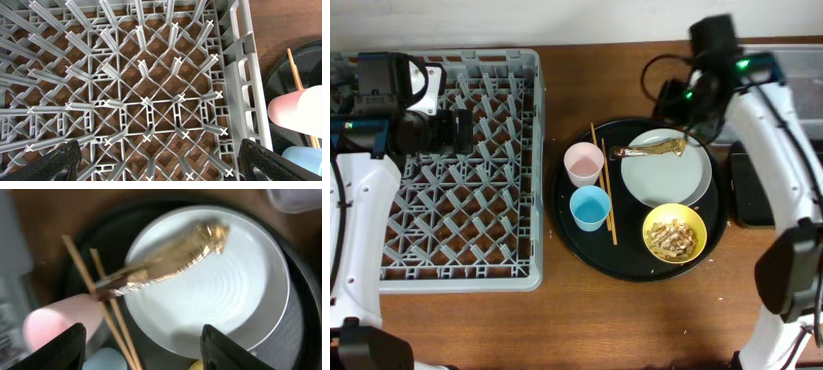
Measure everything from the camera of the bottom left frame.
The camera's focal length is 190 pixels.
How far in the gripper's pointing direction does the plate near (214, 300) lie beyond the fingertips? Tell me briefly. 13.5 cm more.
How far in the gripper's pointing direction does the wrapper near (173, 258) lie beyond the fingertips? Tell me briefly. 14.8 cm more.
Is my end effector aligned on the wrapper near (173, 258) inside 2 cm? (yes/no) no
How far apart sideways are the gripper tips and the plate near (214, 300), and in what direction? Tell me briefly. 9.4 cm right, more or less.
